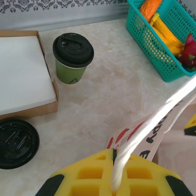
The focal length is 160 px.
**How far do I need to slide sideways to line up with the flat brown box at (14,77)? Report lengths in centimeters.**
21.8cm left

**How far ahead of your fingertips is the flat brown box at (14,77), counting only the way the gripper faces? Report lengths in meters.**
0.260m

